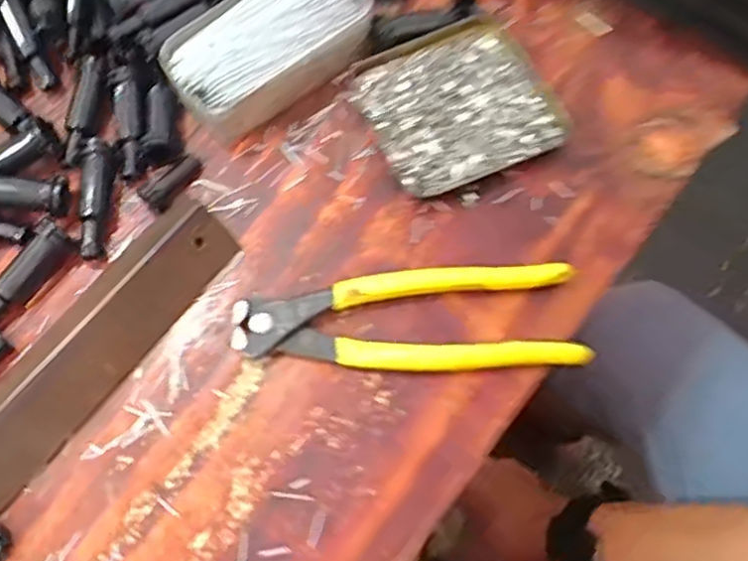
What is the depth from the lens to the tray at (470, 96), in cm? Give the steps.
Edges: (375, 145), (540, 76)
Physical size parallel to the image plane ≈ 10.2 cm
Size in pixels = √((540 − 375)² + (145 − 76)²) = 179 px
Focal length ≈ 720 px
Depth = focal length × physical size ÷ size in pixels = 720 × 10.2 ÷ 179 = 41.0 cm
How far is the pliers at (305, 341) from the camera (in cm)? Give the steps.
Edges: (247, 357), (580, 344)
Physical size parallel to the image plane ≈ 16.5 cm
Size in pixels = √((580 − 247)² + (357 − 344)²) = 333 px
Depth = focal length × physical size ÷ size in pixels = 720 × 16.5 ÷ 333 = 35.7 cm
